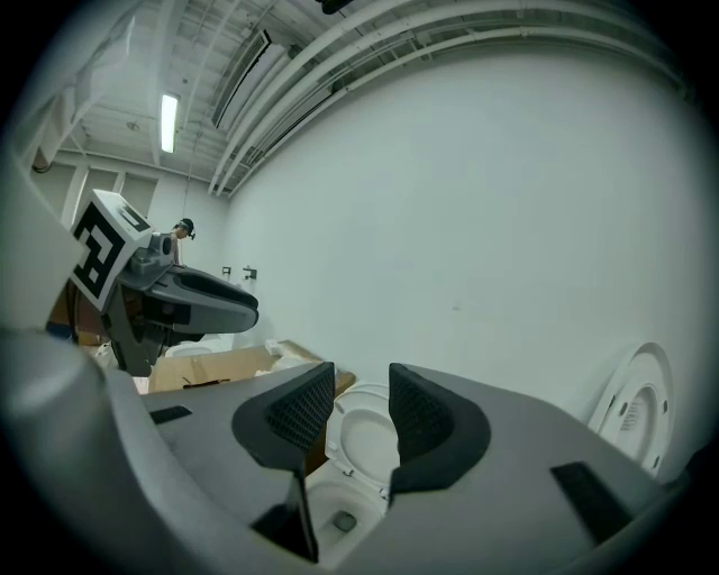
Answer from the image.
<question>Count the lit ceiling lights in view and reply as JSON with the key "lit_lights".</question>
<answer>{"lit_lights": 1}</answer>
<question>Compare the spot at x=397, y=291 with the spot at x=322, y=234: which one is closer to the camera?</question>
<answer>The spot at x=397, y=291</answer>
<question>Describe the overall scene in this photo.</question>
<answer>A wide fisheye view shows a gripper with dark textured fingertips held above a white toilet in a room with plain white walls and exposed ceiling pipes. On the left is another grey gripper device with a black and white marker cube, and a person wearing something dark on their head is partly visible behind it. Cardboard lies on the left near the toilet, and a white oval toilet seat or lid leans on the right.</answer>
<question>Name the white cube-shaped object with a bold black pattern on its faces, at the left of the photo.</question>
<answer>A fiducial marker cube</answer>
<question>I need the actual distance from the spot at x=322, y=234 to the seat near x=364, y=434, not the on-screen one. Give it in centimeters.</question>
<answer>97 centimetres</answer>
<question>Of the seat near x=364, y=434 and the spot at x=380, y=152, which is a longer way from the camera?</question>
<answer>The spot at x=380, y=152</answer>
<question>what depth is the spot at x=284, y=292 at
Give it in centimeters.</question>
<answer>118 centimetres</answer>
